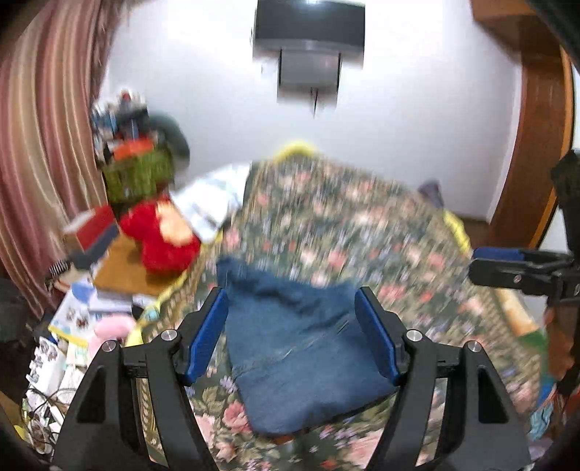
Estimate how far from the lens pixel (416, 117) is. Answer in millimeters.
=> 1352 millimeters.
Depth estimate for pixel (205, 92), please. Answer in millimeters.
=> 1313 millimeters.
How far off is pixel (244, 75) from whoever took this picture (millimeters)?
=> 1254 millimeters.
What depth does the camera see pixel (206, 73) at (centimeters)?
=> 122.5 centimeters.
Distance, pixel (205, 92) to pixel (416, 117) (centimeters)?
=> 160.7 centimeters.
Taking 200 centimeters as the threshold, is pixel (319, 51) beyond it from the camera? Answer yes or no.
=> No.
